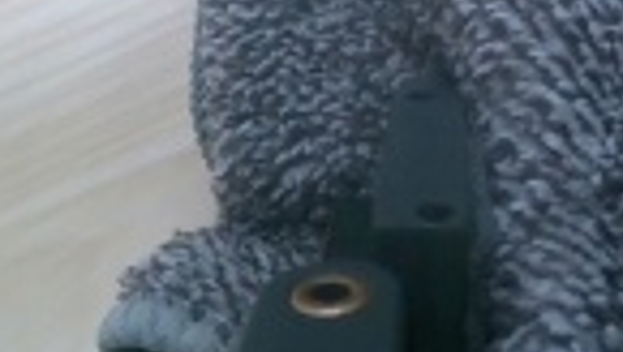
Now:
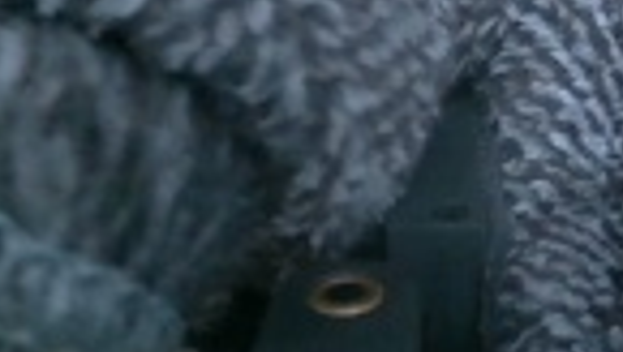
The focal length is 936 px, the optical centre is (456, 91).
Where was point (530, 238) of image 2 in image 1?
moved
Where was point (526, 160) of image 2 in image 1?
moved
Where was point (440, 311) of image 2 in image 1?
on the gripper
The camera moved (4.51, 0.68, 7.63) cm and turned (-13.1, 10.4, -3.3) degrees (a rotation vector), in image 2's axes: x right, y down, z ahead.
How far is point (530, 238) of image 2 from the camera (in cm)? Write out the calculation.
In image 1: it moved, so can't triangulate
Estimated depth ≈ 8.5 cm
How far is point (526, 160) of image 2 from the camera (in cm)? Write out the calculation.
In image 1: it moved, so can't triangulate
Estimated depth ≈ 8.9 cm
